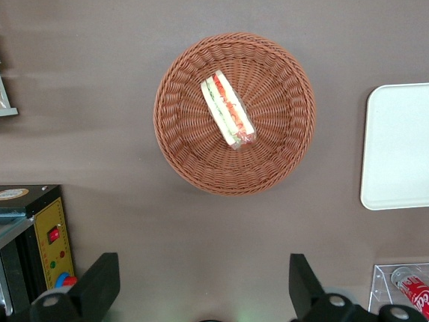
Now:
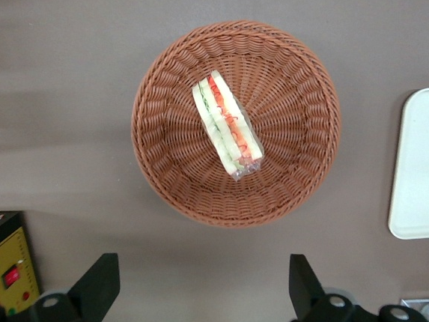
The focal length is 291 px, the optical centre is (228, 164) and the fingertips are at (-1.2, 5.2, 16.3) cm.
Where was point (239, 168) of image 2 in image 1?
[237, 140]
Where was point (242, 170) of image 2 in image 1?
[239, 141]
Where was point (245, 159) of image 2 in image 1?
[241, 134]
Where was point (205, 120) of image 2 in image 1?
[211, 107]
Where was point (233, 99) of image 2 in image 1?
[233, 91]
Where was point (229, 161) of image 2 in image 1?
[229, 135]
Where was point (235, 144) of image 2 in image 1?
[234, 123]
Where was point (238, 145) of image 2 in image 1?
[236, 124]
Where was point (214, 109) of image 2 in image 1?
[218, 99]
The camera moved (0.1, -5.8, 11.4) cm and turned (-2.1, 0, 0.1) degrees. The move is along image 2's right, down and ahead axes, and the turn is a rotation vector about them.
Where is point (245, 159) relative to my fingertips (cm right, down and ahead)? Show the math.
Match in image 1: (241, 134)
Lens distortion: small
Without the rotation = (241, 134) rotated by (2.1, 0, -0.1) degrees = (241, 123)
Shift in y = 123 - 159 = -36 px
Pixels from centre = 123 - 164 = -41 px
Depth = (focal length * move down - pixels from centre * move ahead) / shift = (291 * (-5.8) - (-41) * 11.4) / (-36) = (-1687.8 - (-467.4)) / (-36) = -1220.4 / (-36) = 33.9 cm
Right of the camera = (x - centre x) * depth / focal length = (245 - 228) * 33.9 / 291 = 2.0 cm
Down from the camera = (y - centre y) * depth / focal length = (159 - 164) * 33.9 / 291 = -0.6 cm
From the fingertips = (right, down, depth) - fingertips = (2.0, -0.6, 33.9) - (-1.2, 5.2, 16.3) = (3.2, -5.8, 17.6) cm
Between the fingers? no
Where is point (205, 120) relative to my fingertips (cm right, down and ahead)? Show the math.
Match in image 1: (211, 107)
Lens distortion: small
Without the rotation = (211, 107) rotated by (2.1, 0, -0.1) degrees = (211, 96)
Shift in y = 96 - 120 = -24 px
Pixels from centre = 96 - 164 = -68 px
Depth = (focal length * move down - pixels from centre * move ahead) / shift = (291 * (-5.8) - (-68) * 11.4) / (-24) = (-1687.8 - (-775.2)) / (-24) = -912.6 / (-24) = 38.0 cm
Right of the camera = (x - centre x) * depth / focal length = (205 - 228) * 38.0 / 291 = -3.0 cm
Down from the camera = (y - centre y) * depth / focal length = (120 - 164) * 38.0 / 291 = -5.7 cm
From the fingertips = (right, down, depth) - fingertips = (-3.0, -5.7, 38.0) - (-1.2, 5.2, 16.3) = (-1.8, -10.9, 21.7) cm
Between the fingers? no
